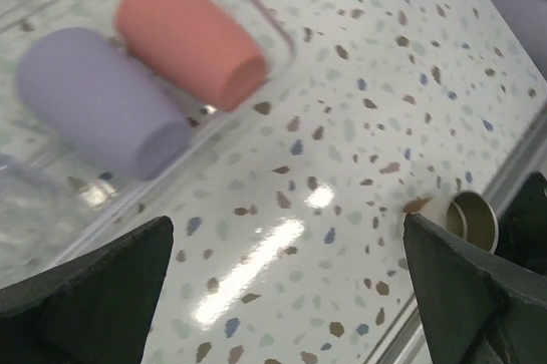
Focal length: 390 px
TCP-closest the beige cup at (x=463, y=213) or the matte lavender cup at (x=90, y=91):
the matte lavender cup
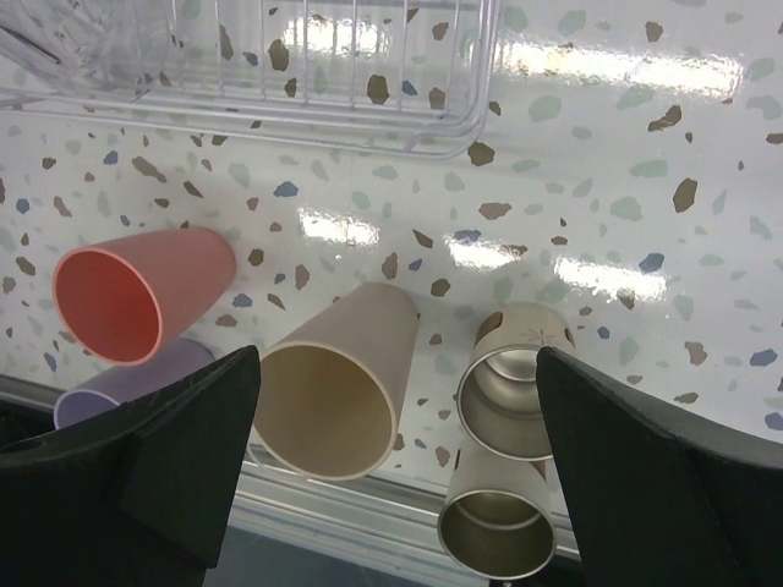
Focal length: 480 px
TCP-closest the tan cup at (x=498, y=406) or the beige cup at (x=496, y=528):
the tan cup
